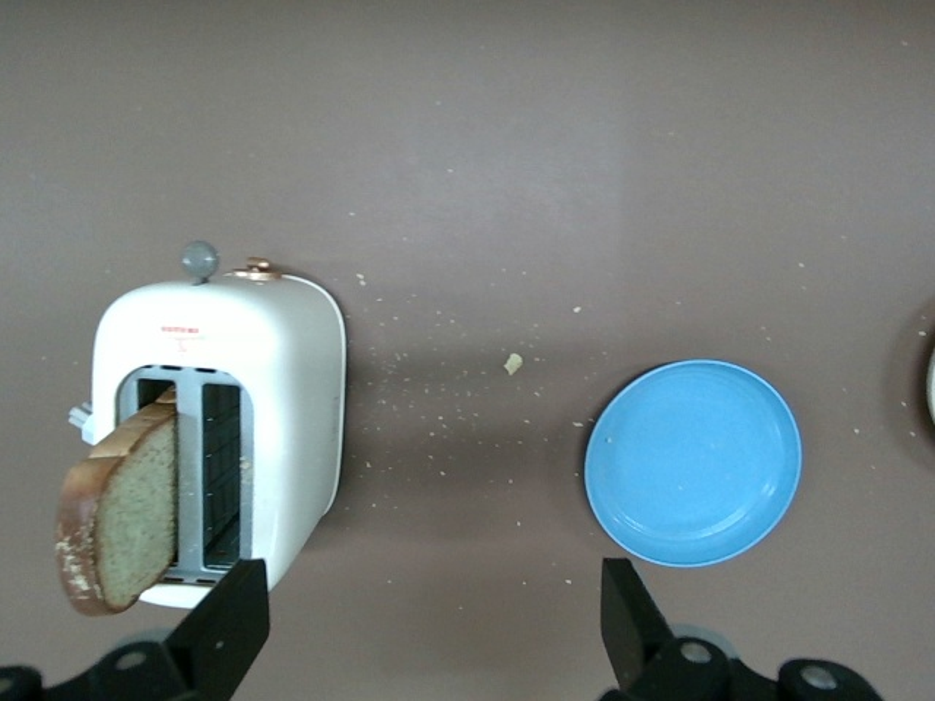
If the gripper is at the image centre, which way, right or left, must it move in the image to get away from the blue plate located at (693, 463)? Answer in JSON.
Answer: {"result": "left"}
The toaster would end up on which side, right or left, if the picture were turned through 180°? Answer in JSON.
Answer: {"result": "right"}
